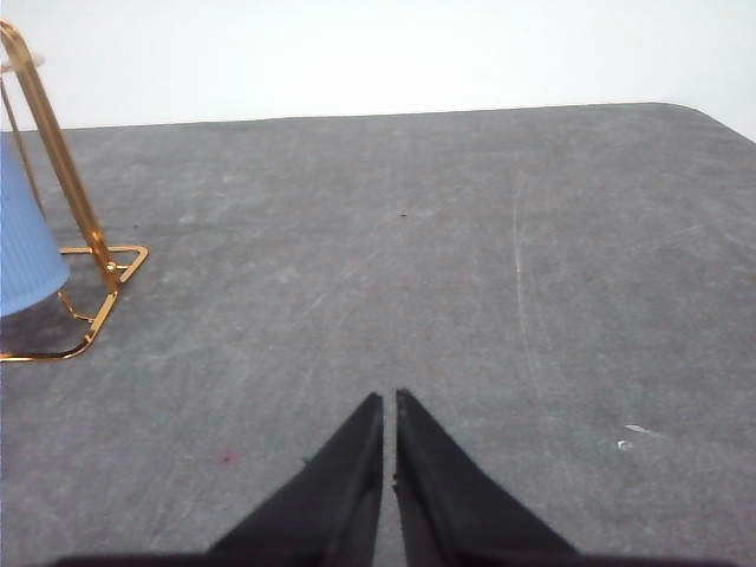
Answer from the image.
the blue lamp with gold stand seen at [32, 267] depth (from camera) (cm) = 29.1
